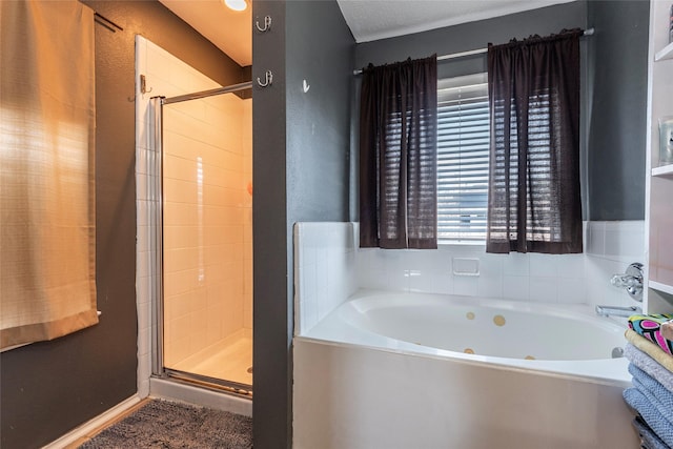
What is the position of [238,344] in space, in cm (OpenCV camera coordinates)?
(-83, 101, 238)

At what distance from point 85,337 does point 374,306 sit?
1.55m

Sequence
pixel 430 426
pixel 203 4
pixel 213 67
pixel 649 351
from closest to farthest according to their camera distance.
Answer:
pixel 649 351 < pixel 430 426 < pixel 203 4 < pixel 213 67

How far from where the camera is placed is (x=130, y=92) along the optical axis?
166cm

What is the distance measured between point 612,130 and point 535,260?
0.79 m

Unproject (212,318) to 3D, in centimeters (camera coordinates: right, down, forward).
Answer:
(-98, 74, 226)

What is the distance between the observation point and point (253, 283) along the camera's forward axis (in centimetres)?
125

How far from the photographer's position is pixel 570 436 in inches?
35.2

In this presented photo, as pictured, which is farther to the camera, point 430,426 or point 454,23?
point 454,23

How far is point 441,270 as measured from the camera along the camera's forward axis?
195cm

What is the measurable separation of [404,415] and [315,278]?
2.22ft

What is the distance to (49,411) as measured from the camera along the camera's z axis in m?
1.28

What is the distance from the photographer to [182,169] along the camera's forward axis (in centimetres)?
201

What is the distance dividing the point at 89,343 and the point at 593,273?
8.97 feet

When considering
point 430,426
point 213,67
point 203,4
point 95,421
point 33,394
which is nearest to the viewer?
point 430,426

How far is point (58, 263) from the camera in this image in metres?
1.27

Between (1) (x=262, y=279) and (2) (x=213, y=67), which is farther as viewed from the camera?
(2) (x=213, y=67)

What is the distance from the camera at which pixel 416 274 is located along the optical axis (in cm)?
200

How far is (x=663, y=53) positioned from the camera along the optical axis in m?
0.83

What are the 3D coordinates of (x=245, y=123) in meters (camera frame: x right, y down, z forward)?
(-0.81, -0.89, 2.51)

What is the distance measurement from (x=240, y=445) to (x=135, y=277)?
1090 millimetres

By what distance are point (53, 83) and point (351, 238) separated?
171 centimetres
